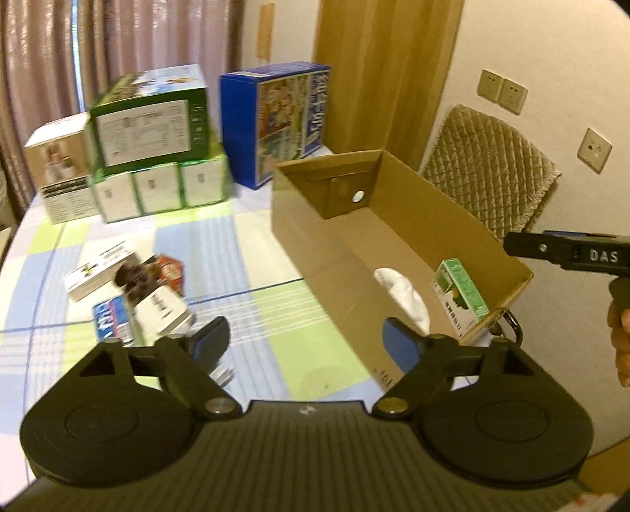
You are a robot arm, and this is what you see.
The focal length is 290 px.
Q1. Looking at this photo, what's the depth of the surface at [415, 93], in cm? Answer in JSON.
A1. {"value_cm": 81.7}

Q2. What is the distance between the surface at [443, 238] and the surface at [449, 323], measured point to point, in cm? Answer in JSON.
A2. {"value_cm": 13.5}

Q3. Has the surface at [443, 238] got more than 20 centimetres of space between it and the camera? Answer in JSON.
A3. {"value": true}

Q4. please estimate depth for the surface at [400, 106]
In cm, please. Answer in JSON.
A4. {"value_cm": 83.1}

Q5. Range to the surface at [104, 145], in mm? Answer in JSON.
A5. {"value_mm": 375}

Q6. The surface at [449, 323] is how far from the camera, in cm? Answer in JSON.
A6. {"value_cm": 39.6}

